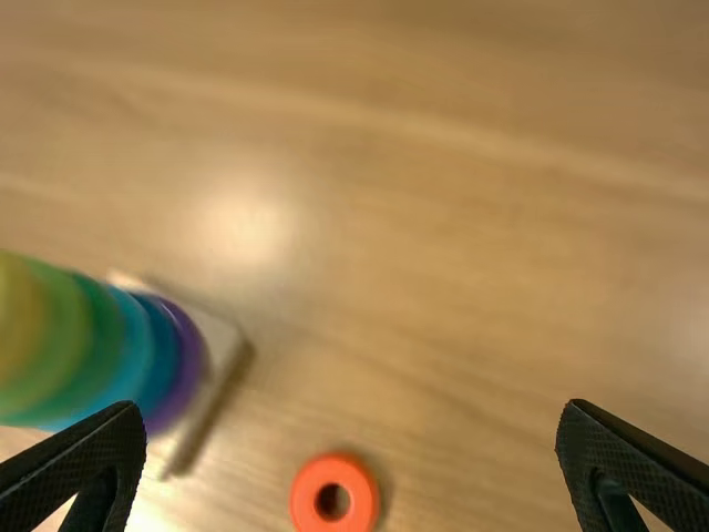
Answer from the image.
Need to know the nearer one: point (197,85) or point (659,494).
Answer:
Point (659,494).
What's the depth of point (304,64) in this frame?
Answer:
About 13 inches.
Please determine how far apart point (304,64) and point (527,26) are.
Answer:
It's about 7 inches.
